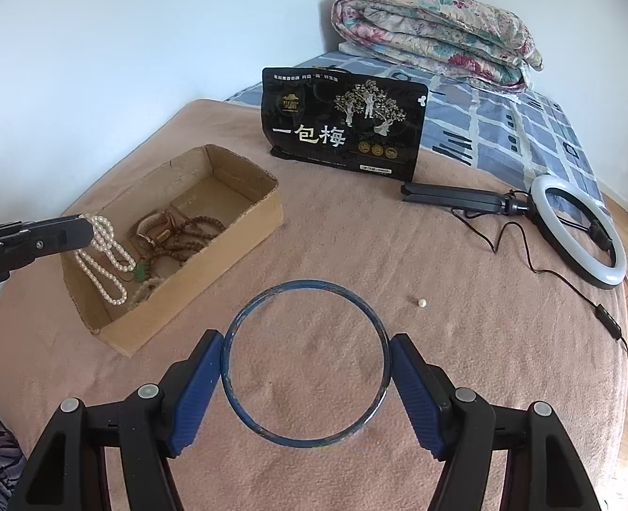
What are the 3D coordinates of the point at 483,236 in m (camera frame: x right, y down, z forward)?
(0.224, -0.025, 0.333)

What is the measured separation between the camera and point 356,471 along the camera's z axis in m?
0.194

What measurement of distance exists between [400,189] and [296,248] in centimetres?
17.3

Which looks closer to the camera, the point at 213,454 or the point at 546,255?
the point at 213,454

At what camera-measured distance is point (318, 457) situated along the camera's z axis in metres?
0.203

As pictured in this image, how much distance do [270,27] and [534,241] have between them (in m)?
0.853

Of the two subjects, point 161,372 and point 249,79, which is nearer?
point 161,372

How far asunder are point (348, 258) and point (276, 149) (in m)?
0.242

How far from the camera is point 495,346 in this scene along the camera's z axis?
25.5cm

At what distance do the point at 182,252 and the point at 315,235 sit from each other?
6.50 inches

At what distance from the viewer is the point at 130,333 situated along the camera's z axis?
0.762 feet

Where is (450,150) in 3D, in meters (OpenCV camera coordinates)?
(0.267, -0.204, 0.494)

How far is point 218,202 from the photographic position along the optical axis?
379mm

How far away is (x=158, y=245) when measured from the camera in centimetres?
32.2

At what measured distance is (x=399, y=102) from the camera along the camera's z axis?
32.6cm

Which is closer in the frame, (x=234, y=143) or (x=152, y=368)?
(x=152, y=368)

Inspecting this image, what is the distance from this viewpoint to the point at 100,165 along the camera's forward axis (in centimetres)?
44.9

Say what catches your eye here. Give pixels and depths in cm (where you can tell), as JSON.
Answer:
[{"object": "thin blue metal bangle", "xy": [304, 442]}, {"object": "open brown cardboard box", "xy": [254, 218], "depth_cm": 30.1}, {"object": "white pearl necklace", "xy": [101, 231]}, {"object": "pink blanket", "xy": [466, 355], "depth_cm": 25.3}, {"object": "white ring light", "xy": [576, 232]}]
